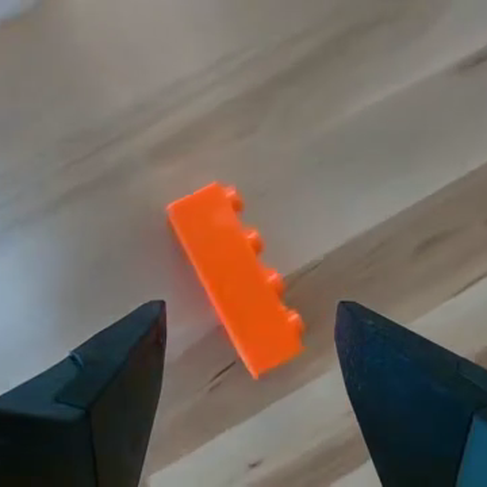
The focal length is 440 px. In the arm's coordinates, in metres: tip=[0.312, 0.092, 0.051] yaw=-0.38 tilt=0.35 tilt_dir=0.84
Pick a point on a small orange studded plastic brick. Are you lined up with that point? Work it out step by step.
Small orange studded plastic brick: at (236, 276)
Going straight down, the gripper lands at: (235, 304)
Error right in the picture ≈ -0.001 m
Error up in the picture ≈ 0.009 m
Picture right, in the arm's axes = (cos(yaw), sin(yaw)) = (cos(-0.38), sin(-0.38)) = (0.929, -0.371)
Picture up, in the arm's axes = (-sin(yaw), cos(yaw)) = (0.371, 0.929)
Move = error right × picture right + error up × picture up = -0.001 × (0.929, -0.371) + 0.009 × (0.371, 0.929) = (0.002, 0.009) m
Target = tip + move = (0.312, 0.092) + (0.002, 0.009) = (0.314, 0.101) m
Distance to move = √(0.002² + 0.009²) = 0.009 m
Lined up (within 0.02 m)? 0.009 < 0.02, so yes
